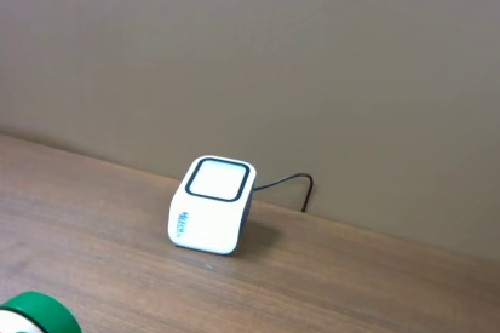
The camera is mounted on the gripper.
<question>Would light from a torch held at the white barcode scanner have to travel right or left across the picture to reach the jar?</question>
<answer>left</answer>
<question>If the white barcode scanner and the jar got mixed up and traded places, where would the jar sit relative to the white barcode scanner afterward, left or right?</question>
<answer>right</answer>
